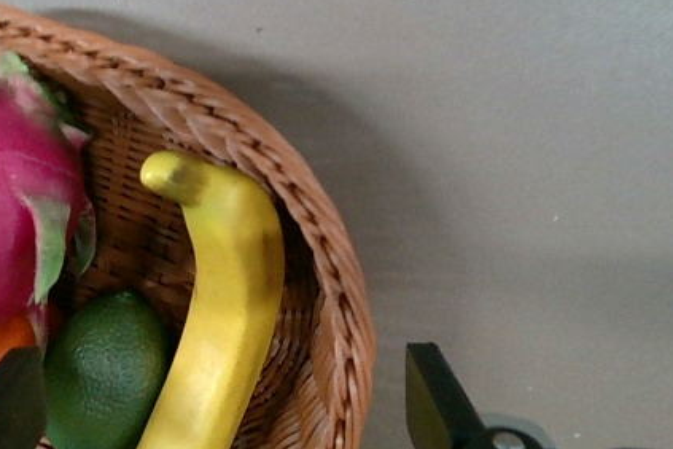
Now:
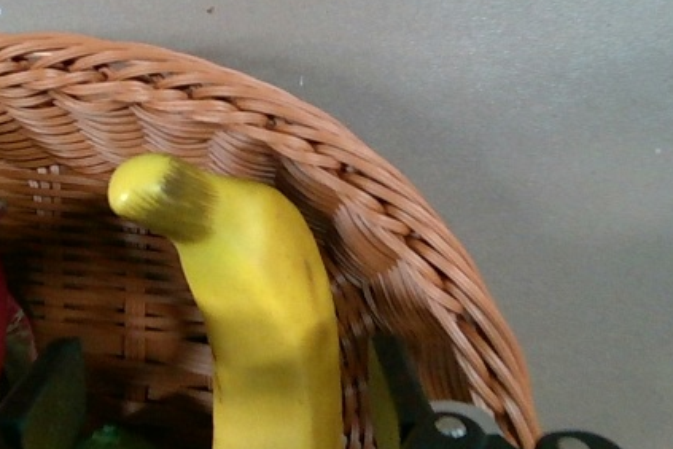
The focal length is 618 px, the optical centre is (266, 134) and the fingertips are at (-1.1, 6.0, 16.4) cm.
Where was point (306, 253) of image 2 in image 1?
[266, 226]
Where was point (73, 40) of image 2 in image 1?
[149, 56]
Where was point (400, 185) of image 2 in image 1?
[326, 208]
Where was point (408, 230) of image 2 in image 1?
[322, 236]
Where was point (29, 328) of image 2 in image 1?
[94, 216]
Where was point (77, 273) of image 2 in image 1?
[131, 188]
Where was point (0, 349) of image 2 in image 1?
[72, 229]
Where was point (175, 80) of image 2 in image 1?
[206, 101]
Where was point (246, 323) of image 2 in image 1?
[215, 260]
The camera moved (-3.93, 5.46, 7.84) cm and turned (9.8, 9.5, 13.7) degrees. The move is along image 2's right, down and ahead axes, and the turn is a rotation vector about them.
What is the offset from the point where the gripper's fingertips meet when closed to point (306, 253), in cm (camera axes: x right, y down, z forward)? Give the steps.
Match in image 1: (266, 226)
Lens distortion: small
Without the rotation = (266, 226) rotated by (-9.8, -9.5, -13.7) degrees = (197, 349)
Disparity in x = 197 - 306 = -109 px
Pixels from centre = 197 - 266 = -69 px
Depth = (focal length · move right - pixels from centre · move ahead) / disparity = (618 · (-3.93) - (-69) · 7.84) / (-109) = (-2428.74 - (-540.96)) / (-109) = -1887.78 / (-109) = 17.3 cm
Right of the camera = (x - centre x) · depth / focal length = (306 - 266) · 17.3 / 618 = 1.1 cm
Down from the camera = (y - centre y) · depth / focal length = (253 - 134) · 17.3 / 618 = 3.3 cm
From the fingertips = (right, down, depth) - fingertips = (1.1, 3.3, 17.3) - (-1.1, 6.0, 16.4) = (2.2, -2.7, 0.9) cm
Between the fingers? no
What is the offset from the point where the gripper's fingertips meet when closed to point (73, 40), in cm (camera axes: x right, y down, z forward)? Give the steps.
Match in image 1: (149, 56)
Lens distortion: small
Without the rotation = (149, 56) rotated by (-9.8, -9.5, -13.7) degrees = (36, 204)
Disparity in y = 204 - 40 = 164 px
Pixels from centre = 204 - 134 = 70 px
Depth = (focal length · move down - pixels from centre · move ahead) / disparity = (618 · 5.46 - 70 · 7.84) / 164 = (3374.28 - 548.8) / 164 = 2825.48 / 164 = 17.2 cm
Right of the camera = (x - centre x) · depth / focal length = (73 - 266) · 17.2 / 618 = -5.4 cm
Down from the camera = (y - centre y) · depth / focal length = (40 - 134) · 17.2 / 618 = -2.6 cm
From the fingertips = (right, down, depth) - fingertips = (-5.4, -2.6, 17.2) - (-1.1, 6.0, 16.4) = (-4.3, -8.6, 0.8) cm
Between the fingers? no
